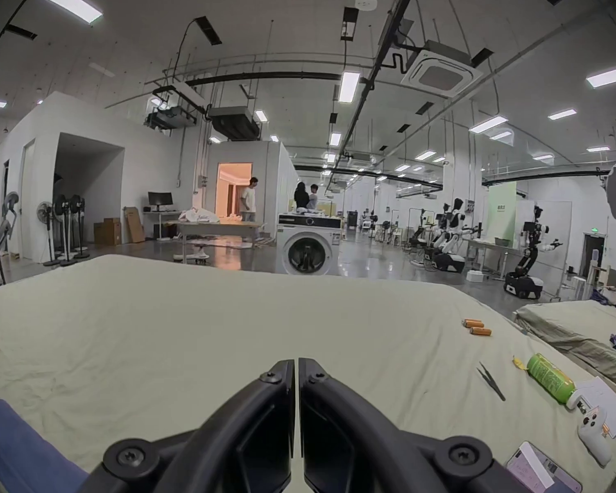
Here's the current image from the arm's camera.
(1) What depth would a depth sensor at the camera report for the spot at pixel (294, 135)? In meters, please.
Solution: approximately 8.55 meters
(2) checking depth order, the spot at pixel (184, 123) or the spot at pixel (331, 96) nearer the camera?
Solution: the spot at pixel (184, 123)
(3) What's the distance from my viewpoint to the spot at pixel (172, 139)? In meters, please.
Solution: approximately 5.94 meters
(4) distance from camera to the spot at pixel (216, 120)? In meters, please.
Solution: approximately 5.35 meters
